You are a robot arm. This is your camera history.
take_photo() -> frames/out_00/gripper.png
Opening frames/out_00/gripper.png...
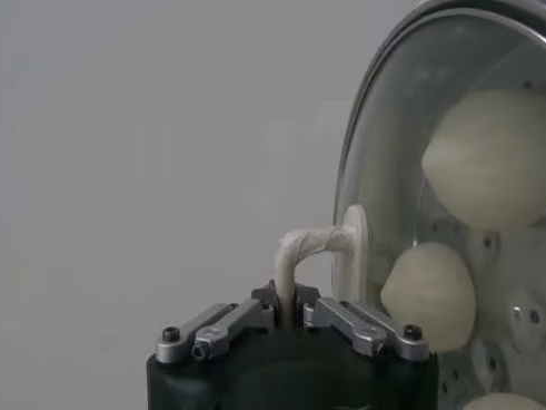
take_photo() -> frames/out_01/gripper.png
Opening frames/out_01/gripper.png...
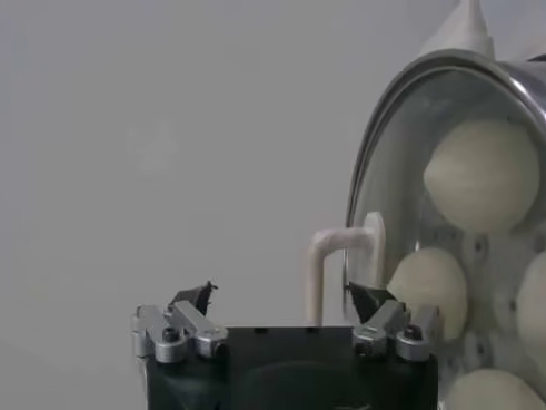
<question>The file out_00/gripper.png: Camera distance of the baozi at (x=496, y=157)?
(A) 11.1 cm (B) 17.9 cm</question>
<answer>B</answer>
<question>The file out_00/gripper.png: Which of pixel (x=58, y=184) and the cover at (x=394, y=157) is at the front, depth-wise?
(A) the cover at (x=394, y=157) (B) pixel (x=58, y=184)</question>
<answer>A</answer>
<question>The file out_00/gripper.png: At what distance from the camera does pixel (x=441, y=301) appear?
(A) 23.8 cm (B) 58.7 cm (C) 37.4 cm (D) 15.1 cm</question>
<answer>A</answer>
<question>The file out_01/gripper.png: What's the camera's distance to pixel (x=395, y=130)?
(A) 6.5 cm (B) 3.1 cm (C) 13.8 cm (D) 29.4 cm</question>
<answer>D</answer>
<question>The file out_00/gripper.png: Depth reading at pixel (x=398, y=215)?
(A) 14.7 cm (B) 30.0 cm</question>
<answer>B</answer>
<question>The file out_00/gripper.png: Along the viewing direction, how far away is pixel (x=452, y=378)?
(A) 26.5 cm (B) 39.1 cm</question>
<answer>A</answer>
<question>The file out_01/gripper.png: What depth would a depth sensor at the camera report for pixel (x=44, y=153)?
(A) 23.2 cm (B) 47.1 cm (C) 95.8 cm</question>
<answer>B</answer>
